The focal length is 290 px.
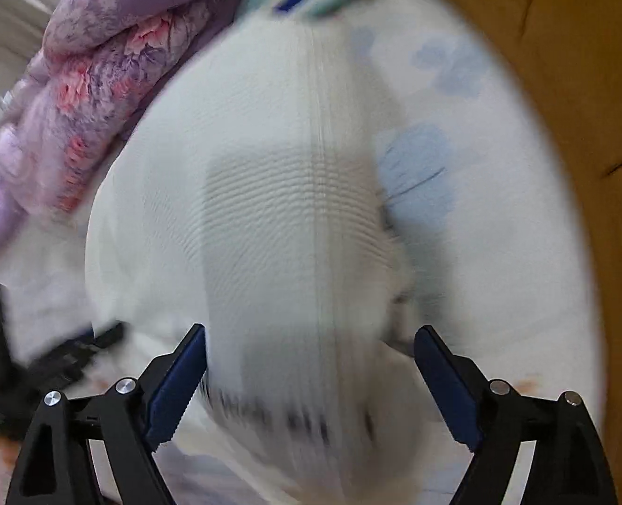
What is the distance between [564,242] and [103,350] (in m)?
0.41

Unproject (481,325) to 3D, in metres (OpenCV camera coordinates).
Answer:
(0.153, 0.064, 0.224)

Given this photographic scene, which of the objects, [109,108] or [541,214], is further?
[109,108]

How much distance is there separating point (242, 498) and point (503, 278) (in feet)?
1.54

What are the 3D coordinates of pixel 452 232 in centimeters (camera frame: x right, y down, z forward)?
(12.7, -1.9, 24.3)

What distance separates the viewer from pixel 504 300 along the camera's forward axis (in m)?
0.22

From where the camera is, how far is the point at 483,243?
232 mm

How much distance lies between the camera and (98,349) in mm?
169

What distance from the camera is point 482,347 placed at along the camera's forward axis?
22.2cm

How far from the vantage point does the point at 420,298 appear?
0.24m

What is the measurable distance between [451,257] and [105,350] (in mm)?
297

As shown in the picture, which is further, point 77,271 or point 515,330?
point 77,271

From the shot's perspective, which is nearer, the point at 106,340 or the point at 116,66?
the point at 106,340

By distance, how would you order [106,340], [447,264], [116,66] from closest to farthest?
1. [106,340]
2. [447,264]
3. [116,66]

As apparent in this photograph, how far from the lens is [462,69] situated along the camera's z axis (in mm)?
257

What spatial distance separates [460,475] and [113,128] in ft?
2.44

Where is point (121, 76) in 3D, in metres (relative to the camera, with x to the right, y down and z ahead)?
(-0.320, -0.303, 0.352)

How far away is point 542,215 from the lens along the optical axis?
21.5 cm

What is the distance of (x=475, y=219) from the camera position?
0.777ft

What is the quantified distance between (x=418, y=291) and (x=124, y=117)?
1.783ft

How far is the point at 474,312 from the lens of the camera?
228 millimetres

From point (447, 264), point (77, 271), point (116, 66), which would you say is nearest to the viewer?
point (447, 264)

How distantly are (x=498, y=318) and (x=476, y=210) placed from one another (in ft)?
0.33
